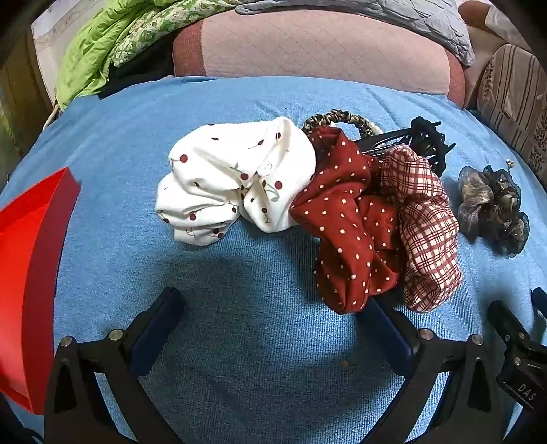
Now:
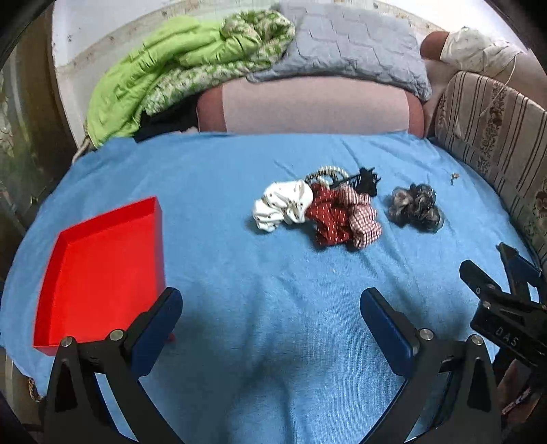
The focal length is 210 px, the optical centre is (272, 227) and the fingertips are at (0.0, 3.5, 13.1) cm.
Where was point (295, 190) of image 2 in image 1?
[263, 143]
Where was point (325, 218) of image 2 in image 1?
[347, 225]
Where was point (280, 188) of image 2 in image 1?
[216, 138]
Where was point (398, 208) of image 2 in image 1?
[474, 208]
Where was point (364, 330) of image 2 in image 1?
out of view
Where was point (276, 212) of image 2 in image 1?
[210, 205]
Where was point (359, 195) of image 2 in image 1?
[433, 175]
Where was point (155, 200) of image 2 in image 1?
[64, 173]
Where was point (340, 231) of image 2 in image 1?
[378, 262]
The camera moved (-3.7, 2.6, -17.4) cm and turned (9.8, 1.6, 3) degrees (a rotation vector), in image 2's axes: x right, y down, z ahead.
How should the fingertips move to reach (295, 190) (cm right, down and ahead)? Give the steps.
Same point in image 1: (263, 143)
Lens distortion: small
Without the rotation = (263, 143) rotated by (-9.8, -1.6, -3) degrees = (254, 183)
Parallax in x = 254 − 295 = -41 px
Pixels from centre = 254 − 272 = -18 px
Depth = (focal length × move right − pixels from centre × move ahead) ÷ parallax = (210 × (-3.7) − (-18) × (-17.4)) ÷ (-41) = (-777 − 313.2) ÷ (-41) = -1090.2 ÷ (-41) = 26.6 cm
Right of the camera ≈ 3.0 cm
Down from the camera ≈ -4.9 cm
From the fingertips = (right, down, depth) − fingertips = (3.0, -4.9, 26.6) − (0.0, 3.5, 13.1) = (3.0, -8.4, 13.5) cm
Between the fingers? no
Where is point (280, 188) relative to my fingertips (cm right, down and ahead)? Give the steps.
Same point in image 1: (216, 138)
Lens distortion: small
Without the rotation = (216, 138) rotated by (-9.8, -1.6, -3) degrees = (209, 180)
Parallax in x = 209 − 280 = -71 px
Pixels from centre = 209 − 272 = -63 px
Depth = (focal length × move right − pixels from centre × move ahead) ÷ parallax = (210 × (-3.7) − (-63) × (-17.4)) ÷ (-71) = (-777 − 1096.2) ÷ (-71) = -1873.2 ÷ (-71) = 26.4 cm
Right of the camera ≈ 1.0 cm
Down from the camera ≈ -5.1 cm
From the fingertips = (right, down, depth) − fingertips = (1.0, -5.1, 26.4) − (0.0, 3.5, 13.1) = (1.0, -8.6, 13.3) cm
Between the fingers? no
